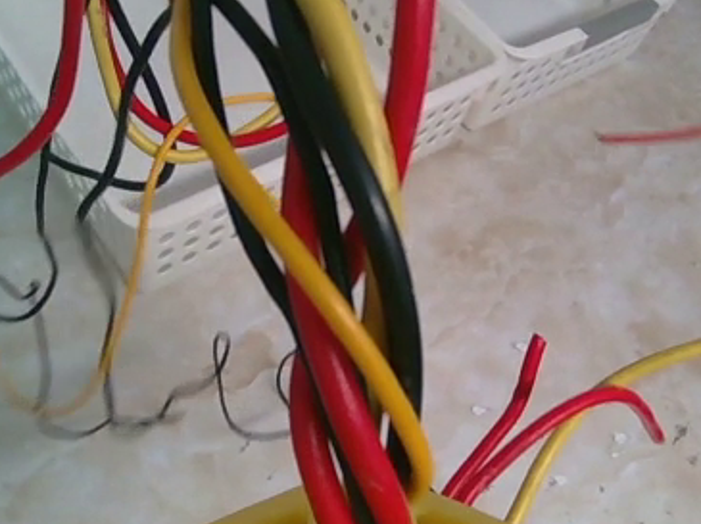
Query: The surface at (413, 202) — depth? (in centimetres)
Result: Somewhere near 48.2 centimetres.
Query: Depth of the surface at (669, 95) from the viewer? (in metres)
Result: Somewhere near 0.598 metres.
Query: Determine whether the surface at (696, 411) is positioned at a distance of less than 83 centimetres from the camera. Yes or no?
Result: Yes.
